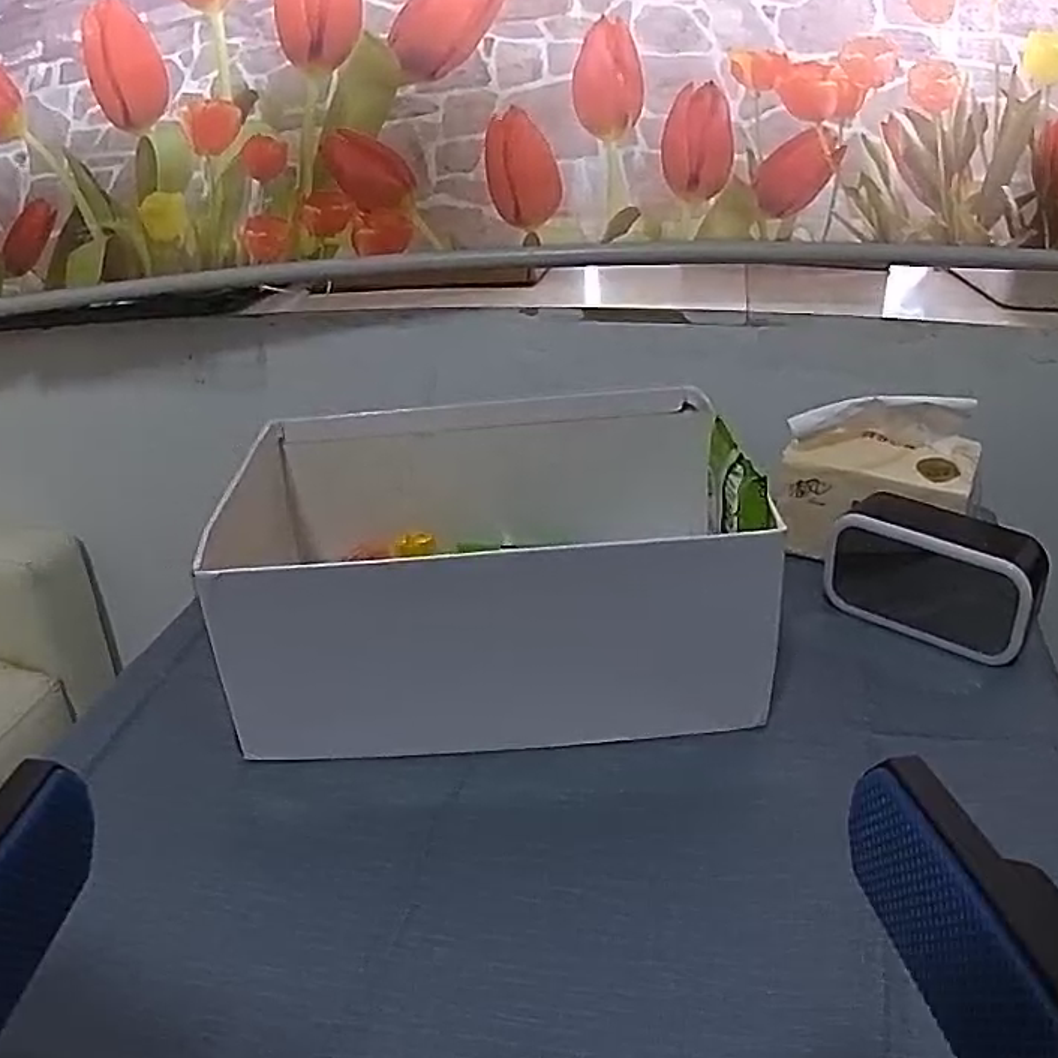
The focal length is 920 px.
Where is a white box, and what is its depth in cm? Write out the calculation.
Location: (640, 615)
Endpoints: (200, 601), (783, 552)
Apparent span = sqrt((783 - 200)**2 + (601 - 552)**2) = 585 px
Actual span ~ 27.7 cm
Depth = focal length * actual span / apparent span = 920 * 27.7 / 585 = 43.6 cm
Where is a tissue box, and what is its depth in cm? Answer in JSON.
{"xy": [823, 472], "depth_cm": 57.3}
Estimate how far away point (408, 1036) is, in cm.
31.8
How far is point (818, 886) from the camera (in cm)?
36.1
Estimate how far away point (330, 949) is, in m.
0.360
